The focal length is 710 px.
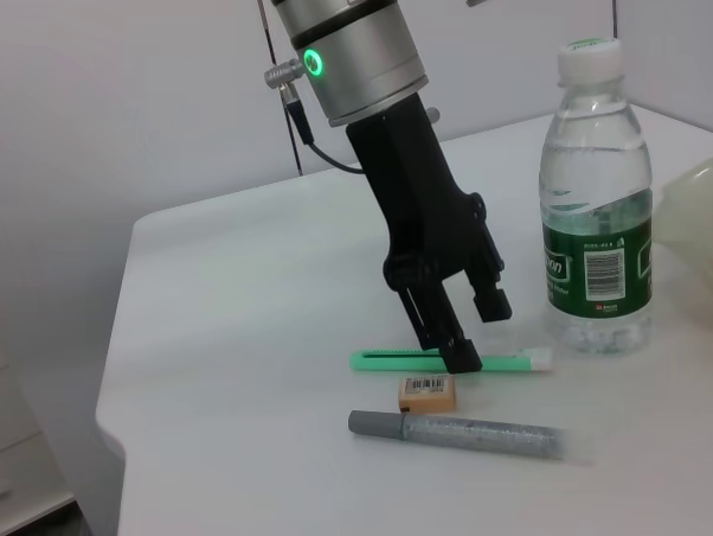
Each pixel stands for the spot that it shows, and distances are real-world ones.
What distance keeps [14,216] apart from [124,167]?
0.130 metres

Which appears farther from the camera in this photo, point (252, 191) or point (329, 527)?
point (252, 191)

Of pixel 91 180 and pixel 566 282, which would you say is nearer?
pixel 566 282

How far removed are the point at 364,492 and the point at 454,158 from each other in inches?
19.99

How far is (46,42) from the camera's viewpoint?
2.402ft

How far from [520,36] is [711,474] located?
2.028 ft

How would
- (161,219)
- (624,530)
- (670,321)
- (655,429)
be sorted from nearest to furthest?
(624,530) < (655,429) < (670,321) < (161,219)

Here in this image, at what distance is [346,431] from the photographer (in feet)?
1.344

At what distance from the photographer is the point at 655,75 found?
79.8 centimetres

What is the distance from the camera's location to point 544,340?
454 millimetres

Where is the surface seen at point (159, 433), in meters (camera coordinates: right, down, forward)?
(-0.120, 0.101, 0.441)

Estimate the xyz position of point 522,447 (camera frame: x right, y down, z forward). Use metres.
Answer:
(0.083, 0.090, 0.361)

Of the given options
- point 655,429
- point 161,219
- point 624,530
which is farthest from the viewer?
point 161,219

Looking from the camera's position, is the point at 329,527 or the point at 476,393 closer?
the point at 329,527

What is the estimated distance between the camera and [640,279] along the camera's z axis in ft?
1.323

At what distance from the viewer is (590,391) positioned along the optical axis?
1.319 feet

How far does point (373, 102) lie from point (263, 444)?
202mm

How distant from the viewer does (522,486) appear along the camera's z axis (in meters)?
0.348

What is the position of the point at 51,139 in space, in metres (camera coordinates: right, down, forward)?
(-0.325, -0.137, 0.773)

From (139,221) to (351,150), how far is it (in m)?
0.258

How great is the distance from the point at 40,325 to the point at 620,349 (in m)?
0.688

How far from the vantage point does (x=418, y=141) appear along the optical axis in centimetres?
36.4

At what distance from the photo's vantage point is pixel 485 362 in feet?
1.422
